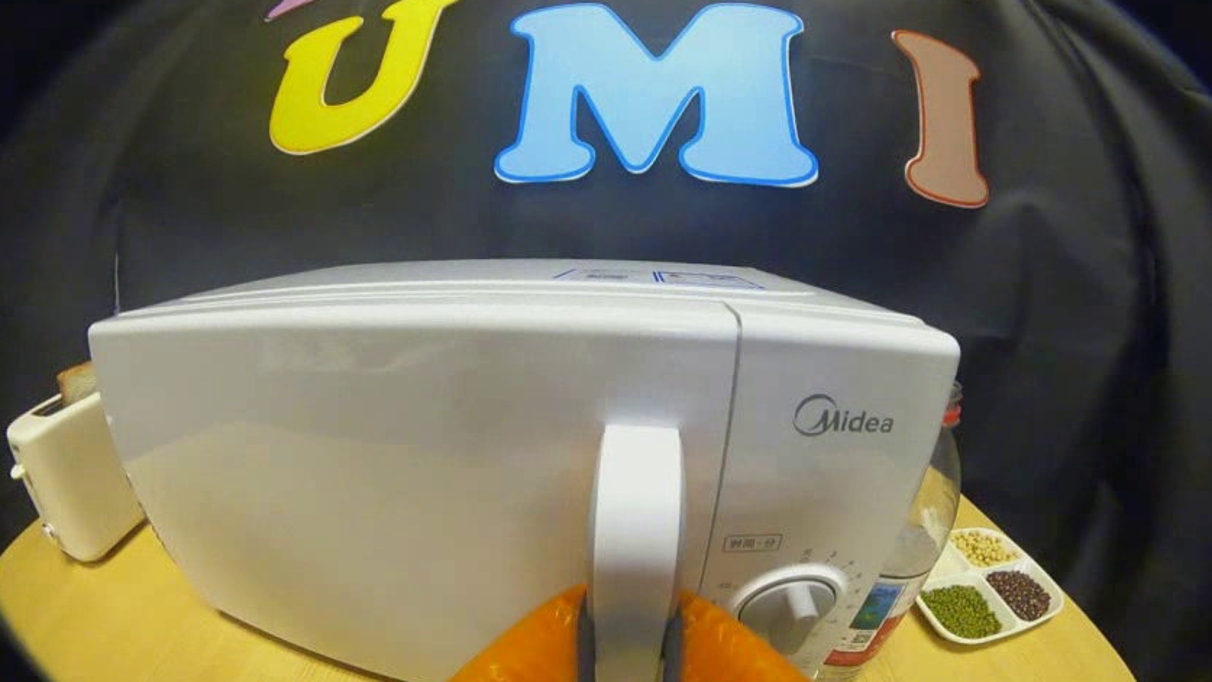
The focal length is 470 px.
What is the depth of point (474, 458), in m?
0.118
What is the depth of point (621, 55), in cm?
38.8
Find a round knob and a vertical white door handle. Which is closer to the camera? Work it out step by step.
Round knob: pixel (792, 605), depth ≈ 13.2 cm
Vertical white door handle: pixel (637, 533), depth ≈ 10.0 cm
Compare the depths: 10.0 < 13.2
Closer to the camera: vertical white door handle
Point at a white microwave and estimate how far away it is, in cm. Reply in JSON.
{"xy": [443, 446], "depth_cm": 11.6}
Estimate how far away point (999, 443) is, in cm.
47.1
